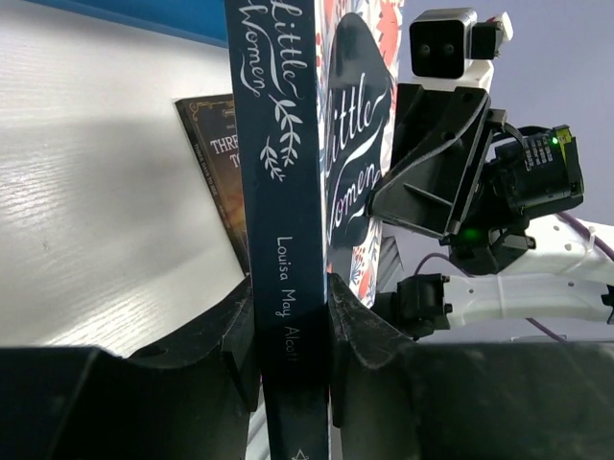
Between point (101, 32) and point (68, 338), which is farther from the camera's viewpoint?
point (101, 32)

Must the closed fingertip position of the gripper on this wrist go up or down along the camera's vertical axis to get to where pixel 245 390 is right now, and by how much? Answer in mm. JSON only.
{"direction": "down", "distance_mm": 23}

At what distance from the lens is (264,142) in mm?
96

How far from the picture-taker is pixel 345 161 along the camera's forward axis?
0.538 feet

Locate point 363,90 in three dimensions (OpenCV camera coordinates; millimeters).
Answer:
(23, -63, 163)

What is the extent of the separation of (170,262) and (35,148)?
0.402 feet

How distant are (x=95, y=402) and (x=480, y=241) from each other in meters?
0.358

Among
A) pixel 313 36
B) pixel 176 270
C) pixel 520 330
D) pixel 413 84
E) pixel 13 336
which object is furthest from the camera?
pixel 520 330

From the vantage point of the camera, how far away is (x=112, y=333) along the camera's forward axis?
25.6 cm

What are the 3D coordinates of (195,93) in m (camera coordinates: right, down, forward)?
(-0.113, -0.140, 0.369)

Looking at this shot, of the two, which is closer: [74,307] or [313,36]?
[313,36]

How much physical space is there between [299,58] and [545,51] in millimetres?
762

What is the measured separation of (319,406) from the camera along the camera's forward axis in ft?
0.380

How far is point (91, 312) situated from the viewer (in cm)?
24.6

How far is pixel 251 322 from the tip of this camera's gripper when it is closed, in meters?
0.046

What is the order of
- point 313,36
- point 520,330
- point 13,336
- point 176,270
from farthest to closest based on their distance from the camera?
point 520,330 > point 176,270 > point 13,336 > point 313,36

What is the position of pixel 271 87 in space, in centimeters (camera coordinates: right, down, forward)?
(-1.0, -3.6, 9.2)

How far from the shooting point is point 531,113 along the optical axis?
698mm

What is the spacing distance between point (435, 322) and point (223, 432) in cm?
51.8

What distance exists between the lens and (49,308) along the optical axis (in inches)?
8.83

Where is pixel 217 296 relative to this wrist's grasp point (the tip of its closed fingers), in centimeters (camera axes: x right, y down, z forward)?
(-8.0, 4.1, 20.1)

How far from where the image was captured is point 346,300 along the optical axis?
0.106m

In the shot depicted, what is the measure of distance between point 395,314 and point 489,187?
30.7 centimetres

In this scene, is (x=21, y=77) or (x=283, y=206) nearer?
(x=283, y=206)

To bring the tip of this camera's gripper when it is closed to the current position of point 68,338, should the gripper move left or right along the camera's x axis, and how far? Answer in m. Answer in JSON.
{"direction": "left", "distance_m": 0.144}

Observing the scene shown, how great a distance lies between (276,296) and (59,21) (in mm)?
281

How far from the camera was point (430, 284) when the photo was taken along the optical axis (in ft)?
1.834
